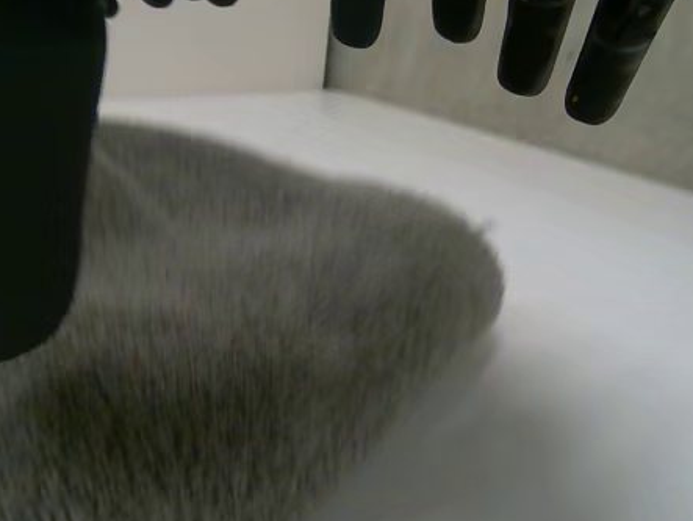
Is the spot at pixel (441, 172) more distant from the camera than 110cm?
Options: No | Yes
No

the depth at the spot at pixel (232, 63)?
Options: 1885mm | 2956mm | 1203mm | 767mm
767mm

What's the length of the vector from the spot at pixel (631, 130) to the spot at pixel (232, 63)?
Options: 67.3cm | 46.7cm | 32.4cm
46.7cm

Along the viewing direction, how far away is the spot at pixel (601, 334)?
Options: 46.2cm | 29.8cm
29.8cm

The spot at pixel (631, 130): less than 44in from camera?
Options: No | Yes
Yes

